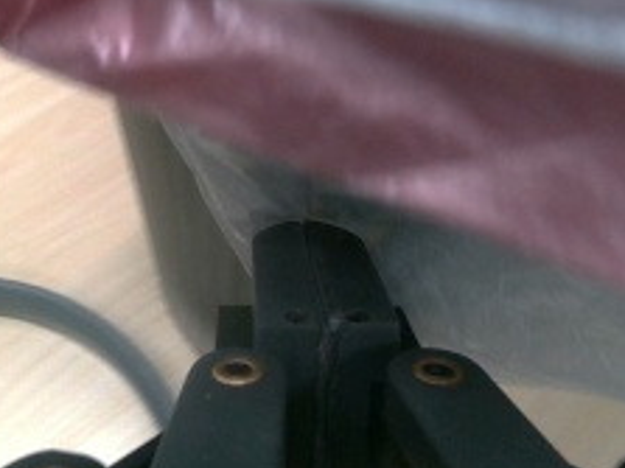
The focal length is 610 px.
<question>Point column 433, row 102 and point column 141, row 323: which is further from the camera?
(a) point column 141, row 323 (b) point column 433, row 102</question>
<answer>a</answer>
<question>Estimate the distance from the camera to point column 281, row 183.
(a) 11.0 centimeters (b) 28.1 centimeters (c) 17.6 centimeters</question>
<answer>a</answer>
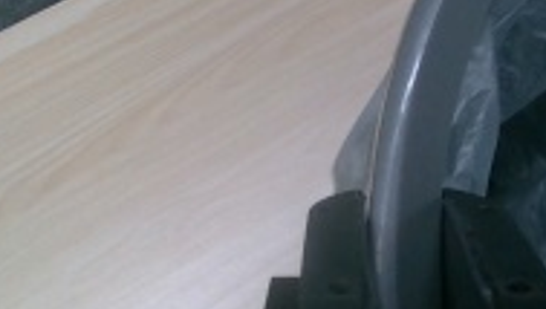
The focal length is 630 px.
<question>Point column 99, row 128 and point column 541, row 307: which is further from the camera?
(a) point column 541, row 307 (b) point column 99, row 128</question>
<answer>b</answer>
<question>Estimate the distance from the camera to point column 148, row 131.
(a) 130.6 centimeters (b) 231.7 centimeters (c) 73.6 centimeters (d) 41.5 centimeters</question>
<answer>d</answer>
